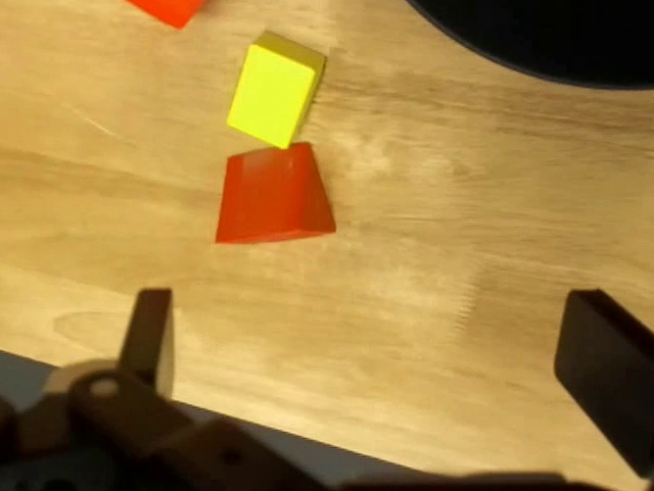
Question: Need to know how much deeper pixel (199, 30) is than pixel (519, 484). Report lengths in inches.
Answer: Approximately 7.9 inches

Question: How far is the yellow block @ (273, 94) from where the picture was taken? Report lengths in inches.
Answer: Approximately 11.2 inches

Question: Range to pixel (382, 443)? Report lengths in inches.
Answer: Approximately 15.6 inches

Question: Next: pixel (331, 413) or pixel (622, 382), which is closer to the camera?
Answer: Pixel (622, 382)

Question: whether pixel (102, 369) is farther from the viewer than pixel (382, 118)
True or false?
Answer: False

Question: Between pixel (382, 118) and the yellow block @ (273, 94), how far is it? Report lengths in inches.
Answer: Approximately 1.9 inches

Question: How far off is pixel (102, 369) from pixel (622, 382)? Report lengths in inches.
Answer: Approximately 3.8 inches

